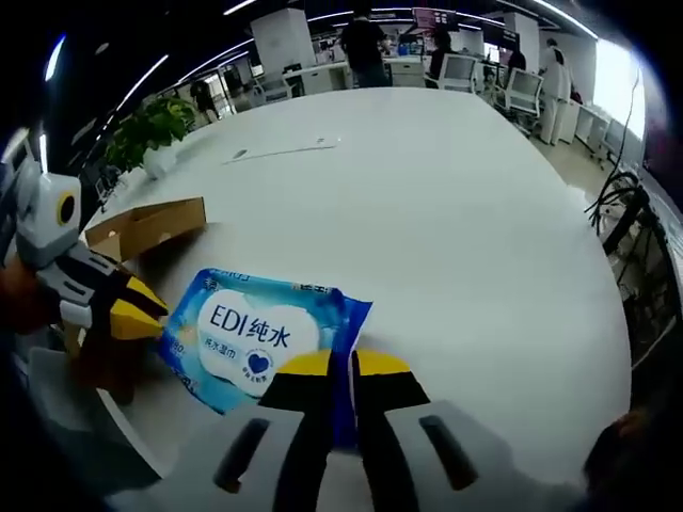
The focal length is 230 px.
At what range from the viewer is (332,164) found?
346 mm

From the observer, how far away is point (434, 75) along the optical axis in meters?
1.630

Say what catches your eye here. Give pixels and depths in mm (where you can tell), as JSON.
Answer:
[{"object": "table", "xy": [448, 203], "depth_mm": 248}, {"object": "pack", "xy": [256, 331], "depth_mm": 147}, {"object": "box", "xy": [149, 226], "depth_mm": 193}, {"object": "plant", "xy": [149, 126]}]

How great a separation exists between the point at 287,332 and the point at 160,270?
11.00 inches

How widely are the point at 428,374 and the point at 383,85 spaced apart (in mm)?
2892

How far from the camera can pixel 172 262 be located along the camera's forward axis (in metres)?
0.273

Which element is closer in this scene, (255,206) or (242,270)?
(242,270)

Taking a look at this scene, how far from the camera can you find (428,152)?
0.332 metres

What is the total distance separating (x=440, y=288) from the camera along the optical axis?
0.603 feet

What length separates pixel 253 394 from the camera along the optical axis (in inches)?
4.73

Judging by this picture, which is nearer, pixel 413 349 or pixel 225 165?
pixel 413 349

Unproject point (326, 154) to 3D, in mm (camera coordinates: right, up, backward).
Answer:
(-29, 177, -377)

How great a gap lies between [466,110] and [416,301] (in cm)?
60.9

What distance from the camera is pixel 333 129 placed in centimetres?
45.5

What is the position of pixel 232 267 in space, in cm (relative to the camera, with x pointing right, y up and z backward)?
(-13.0, -1.8, -24.3)

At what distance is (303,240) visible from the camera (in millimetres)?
249

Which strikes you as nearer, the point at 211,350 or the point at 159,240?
the point at 211,350

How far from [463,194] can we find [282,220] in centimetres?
23.7
